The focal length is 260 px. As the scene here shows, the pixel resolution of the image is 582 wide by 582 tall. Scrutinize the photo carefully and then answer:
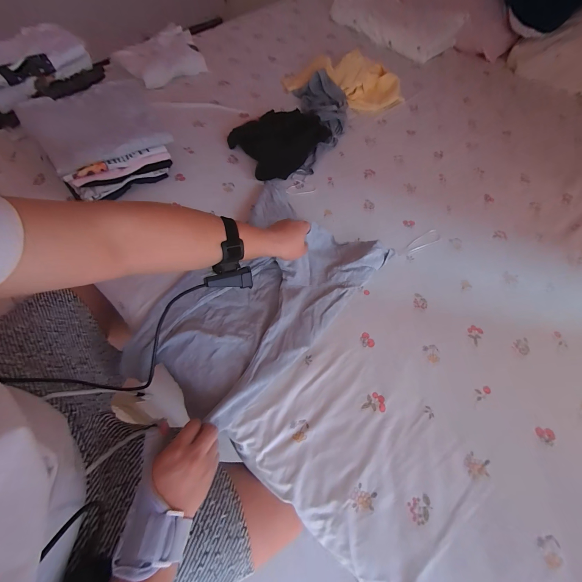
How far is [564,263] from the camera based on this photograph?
57.9 cm

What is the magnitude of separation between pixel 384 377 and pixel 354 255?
239 mm

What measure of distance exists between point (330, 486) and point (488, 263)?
1.780 ft

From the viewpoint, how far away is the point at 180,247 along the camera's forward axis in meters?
0.352

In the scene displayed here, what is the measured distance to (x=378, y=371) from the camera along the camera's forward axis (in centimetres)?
45.4

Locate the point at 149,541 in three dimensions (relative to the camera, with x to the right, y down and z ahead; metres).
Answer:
(-0.153, 0.270, 0.286)

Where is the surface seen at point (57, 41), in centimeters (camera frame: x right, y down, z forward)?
(-57.7, -61.7, 65.4)

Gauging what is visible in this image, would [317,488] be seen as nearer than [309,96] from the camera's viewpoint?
Yes

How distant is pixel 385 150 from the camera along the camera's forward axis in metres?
0.765

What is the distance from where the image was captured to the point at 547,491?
14.58 inches

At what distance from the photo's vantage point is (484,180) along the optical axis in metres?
0.712

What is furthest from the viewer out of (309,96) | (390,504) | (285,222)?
(309,96)

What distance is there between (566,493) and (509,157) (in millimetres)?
796

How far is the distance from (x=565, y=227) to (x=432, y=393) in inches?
22.31

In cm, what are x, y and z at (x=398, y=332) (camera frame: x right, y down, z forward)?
(20.2, 7.7, 49.9)

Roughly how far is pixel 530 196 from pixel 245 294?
30.24 inches

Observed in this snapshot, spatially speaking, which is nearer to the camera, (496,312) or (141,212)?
(141,212)

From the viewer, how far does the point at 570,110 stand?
0.871 meters

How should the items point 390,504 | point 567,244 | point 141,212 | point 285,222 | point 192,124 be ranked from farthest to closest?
point 192,124
point 567,244
point 285,222
point 390,504
point 141,212

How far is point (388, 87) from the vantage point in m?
0.852

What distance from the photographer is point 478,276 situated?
55.6 centimetres

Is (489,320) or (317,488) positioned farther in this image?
(489,320)

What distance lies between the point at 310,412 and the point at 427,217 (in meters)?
0.529
